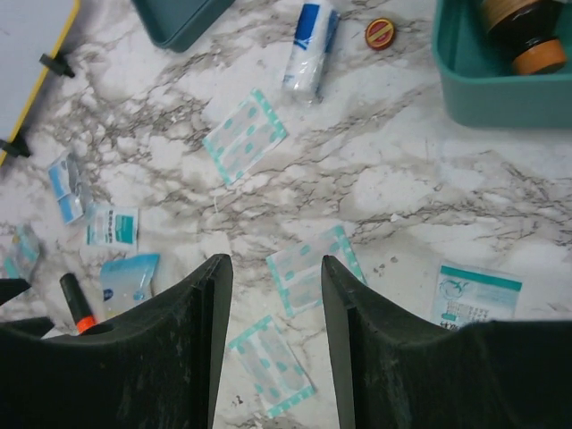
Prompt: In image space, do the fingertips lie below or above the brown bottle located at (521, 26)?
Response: The fingertips appear below the brown bottle located at (521, 26) in the photo.

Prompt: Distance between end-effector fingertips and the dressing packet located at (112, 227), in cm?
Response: Roughly 38.8cm.

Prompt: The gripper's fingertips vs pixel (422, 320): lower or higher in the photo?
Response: In the photo, the gripper's fingertips appear higher than pixel (422, 320).

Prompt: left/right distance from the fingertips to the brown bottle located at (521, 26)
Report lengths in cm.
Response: 16.3cm to the right to line up with the brown bottle located at (521, 26).

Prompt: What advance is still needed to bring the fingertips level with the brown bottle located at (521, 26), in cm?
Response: About 16.6cm.

